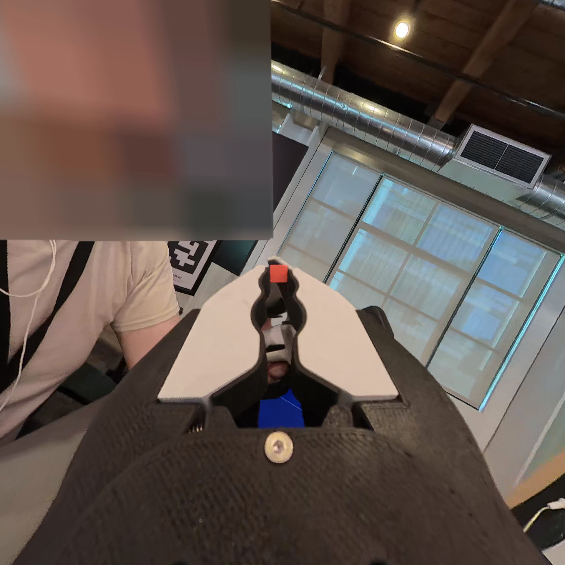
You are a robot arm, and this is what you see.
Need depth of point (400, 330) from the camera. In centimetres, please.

291.7 centimetres

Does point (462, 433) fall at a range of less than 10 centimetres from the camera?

Yes

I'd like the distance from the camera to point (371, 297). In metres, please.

2.972 metres

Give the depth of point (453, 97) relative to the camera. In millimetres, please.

2102 millimetres

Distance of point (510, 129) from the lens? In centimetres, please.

238.9 centimetres

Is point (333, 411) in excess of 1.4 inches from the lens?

Yes

